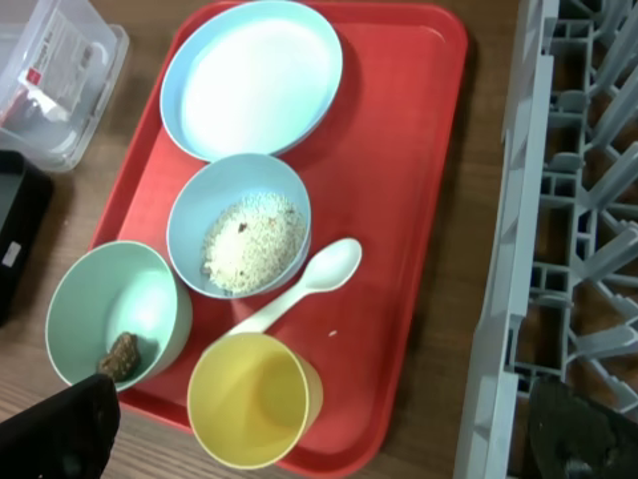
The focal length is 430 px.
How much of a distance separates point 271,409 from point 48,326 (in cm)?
18.9

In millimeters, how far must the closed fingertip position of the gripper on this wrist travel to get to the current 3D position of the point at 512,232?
190

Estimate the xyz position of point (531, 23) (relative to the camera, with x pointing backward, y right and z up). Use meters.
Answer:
(-0.299, 0.149, 0.152)

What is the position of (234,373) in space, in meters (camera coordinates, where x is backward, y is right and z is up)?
(-0.300, -0.058, -0.093)

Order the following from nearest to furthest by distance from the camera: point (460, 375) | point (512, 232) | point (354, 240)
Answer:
point (512, 232), point (460, 375), point (354, 240)

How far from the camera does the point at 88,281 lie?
36.3cm

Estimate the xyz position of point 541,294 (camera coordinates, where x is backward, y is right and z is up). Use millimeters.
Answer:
(-292, 153, -38)

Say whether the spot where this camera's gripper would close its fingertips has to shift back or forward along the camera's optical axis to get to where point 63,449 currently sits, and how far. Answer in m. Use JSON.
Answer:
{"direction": "back", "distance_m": 0.019}

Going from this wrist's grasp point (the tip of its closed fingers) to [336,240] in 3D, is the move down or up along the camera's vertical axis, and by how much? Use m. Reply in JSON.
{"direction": "up", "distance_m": 0.034}

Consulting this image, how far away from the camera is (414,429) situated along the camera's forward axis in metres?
0.303

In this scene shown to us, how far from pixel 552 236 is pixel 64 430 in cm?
32.7

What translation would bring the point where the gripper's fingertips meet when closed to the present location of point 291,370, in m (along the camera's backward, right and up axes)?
(-0.232, -0.021, -0.065)

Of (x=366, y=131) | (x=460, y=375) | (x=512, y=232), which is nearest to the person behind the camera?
(x=512, y=232)

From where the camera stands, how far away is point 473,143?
1.175 feet

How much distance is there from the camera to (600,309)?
293 mm

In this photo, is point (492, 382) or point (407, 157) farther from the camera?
point (407, 157)

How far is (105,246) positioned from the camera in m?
0.351

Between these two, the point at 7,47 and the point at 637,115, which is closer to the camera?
the point at 637,115

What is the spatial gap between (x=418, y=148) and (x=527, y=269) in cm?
17.3

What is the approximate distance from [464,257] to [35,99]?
16.08 inches

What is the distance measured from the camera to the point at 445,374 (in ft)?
1.014

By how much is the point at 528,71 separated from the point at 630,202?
12.3 cm

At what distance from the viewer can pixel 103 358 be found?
0.357 metres

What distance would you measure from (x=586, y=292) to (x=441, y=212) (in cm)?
11.7

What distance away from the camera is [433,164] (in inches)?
13.77

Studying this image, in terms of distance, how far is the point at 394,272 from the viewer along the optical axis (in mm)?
339

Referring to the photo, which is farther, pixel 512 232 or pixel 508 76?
pixel 508 76
